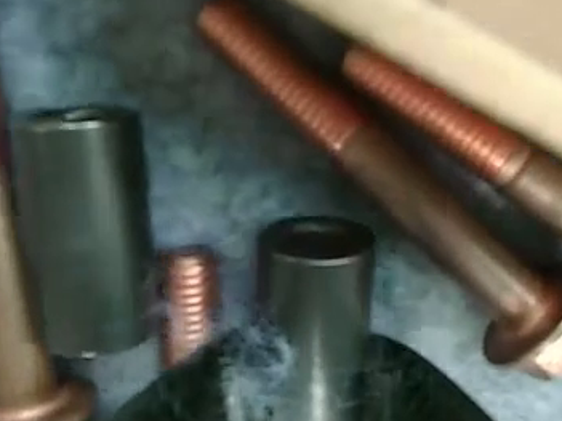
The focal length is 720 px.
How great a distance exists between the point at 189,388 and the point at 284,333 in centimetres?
1.6

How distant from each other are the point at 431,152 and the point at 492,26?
2.0cm

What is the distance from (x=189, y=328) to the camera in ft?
0.371

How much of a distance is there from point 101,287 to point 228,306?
0.075 ft

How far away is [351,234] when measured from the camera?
4.06 inches

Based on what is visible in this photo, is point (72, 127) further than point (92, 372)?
No

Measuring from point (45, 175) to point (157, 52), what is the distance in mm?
24

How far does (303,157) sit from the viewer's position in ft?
0.359

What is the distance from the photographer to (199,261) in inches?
4.37

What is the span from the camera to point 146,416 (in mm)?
99

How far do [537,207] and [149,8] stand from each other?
0.062 metres

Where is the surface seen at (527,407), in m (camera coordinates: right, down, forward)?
(0.041, 0.033, 0.119)

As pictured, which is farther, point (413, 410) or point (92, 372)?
point (92, 372)

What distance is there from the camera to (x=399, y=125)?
0.107 m

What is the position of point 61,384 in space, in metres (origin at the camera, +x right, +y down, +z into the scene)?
(-0.035, 0.028, 0.118)

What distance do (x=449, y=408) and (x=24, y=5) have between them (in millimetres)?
82

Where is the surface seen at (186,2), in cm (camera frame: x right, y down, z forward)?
(-1.3, -2.9, 10.4)

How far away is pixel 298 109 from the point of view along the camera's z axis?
100 mm

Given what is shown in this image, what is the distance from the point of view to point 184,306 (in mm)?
112

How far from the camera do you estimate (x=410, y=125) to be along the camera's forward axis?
0.347 feet
